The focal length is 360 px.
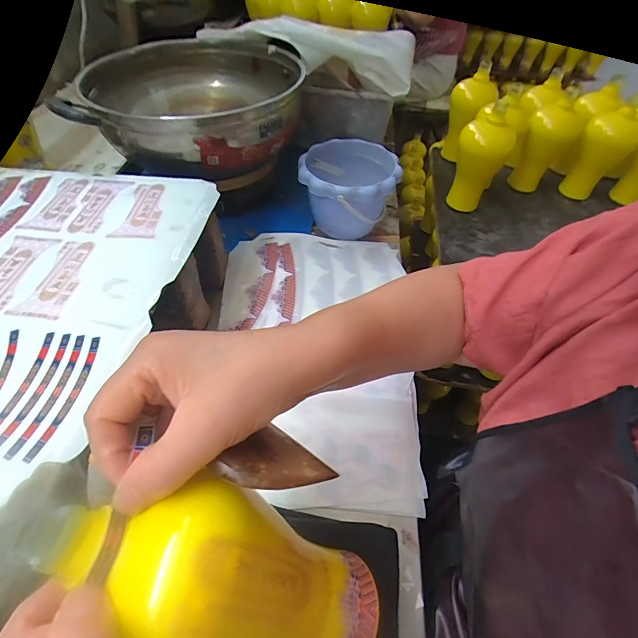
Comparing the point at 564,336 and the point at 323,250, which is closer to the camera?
the point at 564,336

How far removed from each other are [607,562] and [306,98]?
31.84 inches

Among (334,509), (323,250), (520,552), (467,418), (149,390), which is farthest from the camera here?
(467,418)

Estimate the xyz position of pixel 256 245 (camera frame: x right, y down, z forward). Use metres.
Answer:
(-0.102, -0.120, 0.594)

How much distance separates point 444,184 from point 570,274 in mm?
903

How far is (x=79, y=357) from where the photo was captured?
31.8cm

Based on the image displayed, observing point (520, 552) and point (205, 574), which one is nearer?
point (205, 574)

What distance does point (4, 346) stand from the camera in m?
0.326

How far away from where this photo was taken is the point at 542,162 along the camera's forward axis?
2.963 ft

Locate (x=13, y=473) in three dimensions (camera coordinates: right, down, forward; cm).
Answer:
(-21.8, 11.0, 25.9)

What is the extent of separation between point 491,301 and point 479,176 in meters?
0.665

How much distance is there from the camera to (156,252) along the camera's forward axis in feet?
1.314

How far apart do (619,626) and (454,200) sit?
2.828 feet

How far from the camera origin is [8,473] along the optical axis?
0.260 meters

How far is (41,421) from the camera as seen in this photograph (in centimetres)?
28.2

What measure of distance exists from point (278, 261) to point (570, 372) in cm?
42.6

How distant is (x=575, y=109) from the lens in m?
0.817

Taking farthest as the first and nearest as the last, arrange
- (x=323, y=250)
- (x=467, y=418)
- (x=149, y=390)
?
1. (x=467, y=418)
2. (x=323, y=250)
3. (x=149, y=390)

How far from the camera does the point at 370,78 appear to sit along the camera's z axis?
0.679 meters

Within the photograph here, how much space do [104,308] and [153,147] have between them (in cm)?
26.5

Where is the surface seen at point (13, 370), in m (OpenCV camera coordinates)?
(-0.261, 0.044, 0.311)

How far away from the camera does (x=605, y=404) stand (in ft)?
0.685
